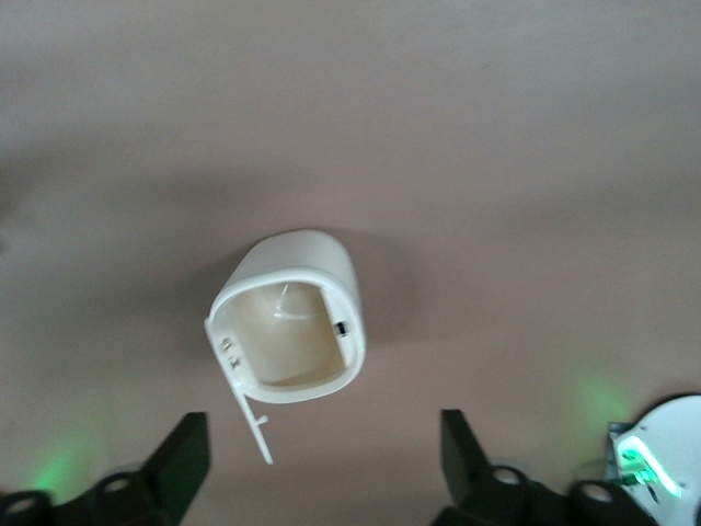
(1) Along the gripper's axis, how far is the bin @ (x=294, y=318) ahead of the jaws?
Solution: 31.0 cm
(2) distance left right from fingers to the bin @ (x=294, y=318)?
Solution: 6.0 cm to the left
